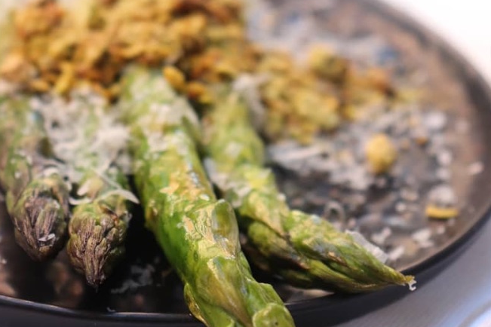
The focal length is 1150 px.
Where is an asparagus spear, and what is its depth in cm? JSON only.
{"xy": [234, 129], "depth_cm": 35.9}
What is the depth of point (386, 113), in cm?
39.4
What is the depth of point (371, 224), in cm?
34.2
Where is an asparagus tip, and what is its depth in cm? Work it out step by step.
Location: (40, 223)
Edges: (36, 184), (44, 260)
Size in the image = sqrt((44 - 36)**2 + (260 - 184)**2) = 76 px
Actual size ~ 2.0 cm
Depth = focal length * actual size / size in the image = 1150 * 2.0 / 76 = 30.3 cm
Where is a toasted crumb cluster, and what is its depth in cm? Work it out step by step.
Location: (185, 56)
Edges: (13, 22), (394, 95)
Size in the image = sqrt((394 - 13)**2 + (95 - 22)**2) = 388 px
Actual size ~ 12.9 cm
Depth = focal length * actual size / size in the image = 1150 * 12.9 / 388 = 38.2 cm
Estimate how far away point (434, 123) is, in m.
0.39
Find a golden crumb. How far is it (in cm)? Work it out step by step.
Location: (380, 153)
Edges: (379, 132), (381, 174)
Size in the image = sqrt((381 - 379)**2 + (174 - 132)**2) = 42 px
Actual size ~ 1.3 cm
Depth = focal length * actual size / size in the image = 1150 * 1.3 / 42 = 35.6 cm
